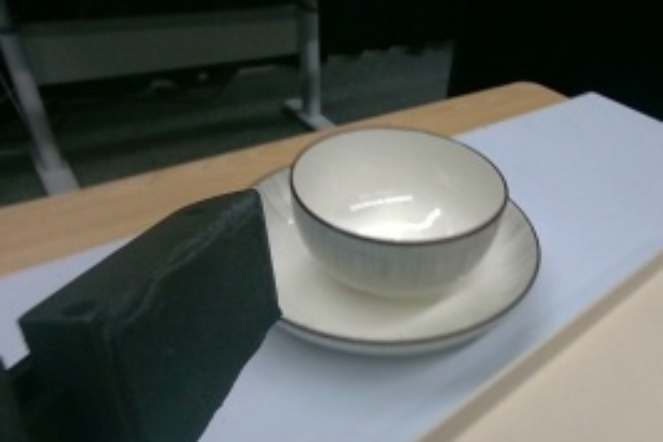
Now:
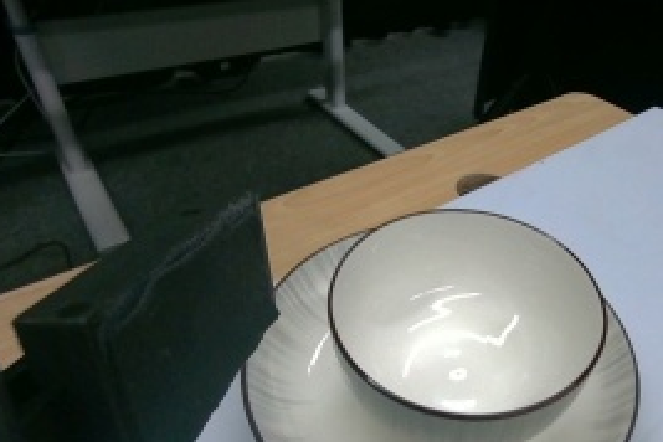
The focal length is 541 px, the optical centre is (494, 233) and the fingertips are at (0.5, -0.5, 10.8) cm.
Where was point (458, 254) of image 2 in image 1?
[396, 163]
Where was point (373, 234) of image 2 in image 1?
[325, 141]
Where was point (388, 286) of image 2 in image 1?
[338, 185]
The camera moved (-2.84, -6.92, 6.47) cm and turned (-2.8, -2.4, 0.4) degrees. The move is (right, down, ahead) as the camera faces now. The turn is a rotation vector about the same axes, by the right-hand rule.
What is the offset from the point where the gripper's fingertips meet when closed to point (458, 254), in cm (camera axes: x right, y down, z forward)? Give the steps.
Match in image 1: (396, 163)
Lens distortion: small
With the camera's turn undone = (396, 163) rotated by (2.8, 2.4, -0.4) degrees = (418, 137)
Parallax in y = 137 - 254 = -117 px
Pixels from centre = 137 - 233 = -96 px
Depth = (focal length * move down - pixels from centre * move ahead) / parallax = (541 * (-6.92) - (-96) * 6.47) / (-117) = (-3743.72 - (-621.12)) / (-117) = -3122.6 / (-117) = 26.7 cm
Right of the camera = (x - centre x) * depth / focal length = (458 - 494) * 26.7 / 541 = -1.8 cm
Down from the camera = (y - centre y) * depth / focal length = (254 - 233) * 26.7 / 541 = 1.0 cm
Offset = (right, down, depth) - fingertips = (-1.8, 1.0, 26.7) - (0.5, -0.5, 10.8) = (-2.3, 1.5, 15.9) cm
Would closing now pinch that exact spot? no
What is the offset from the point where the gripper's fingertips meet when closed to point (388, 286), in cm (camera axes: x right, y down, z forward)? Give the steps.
Match in image 1: (338, 185)
Lens distortion: small
With the camera's turn undone = (338, 185) rotated by (2.8, 2.4, -0.4) degrees = (361, 160)
Parallax in y = 160 - 286 = -126 px
Pixels from centre = 160 - 233 = -73 px
Depth = (focal length * move down - pixels from centre * move ahead) / parallax = (541 * (-6.92) - (-73) * 6.47) / (-126) = (-3743.72 - (-472.31)) / (-126) = -3271.41 / (-126) = 26.0 cm
Right of the camera = (x - centre x) * depth / focal length = (388 - 494) * 26.0 / 541 = -5.1 cm
Down from the camera = (y - centre y) * depth / focal length = (286 - 233) * 26.0 / 541 = 2.5 cm
Offset = (right, down, depth) - fingertips = (-5.1, 2.5, 26.0) - (0.5, -0.5, 10.8) = (-5.6, 3.0, 15.2) cm
Would closing now pinch that exact spot? no
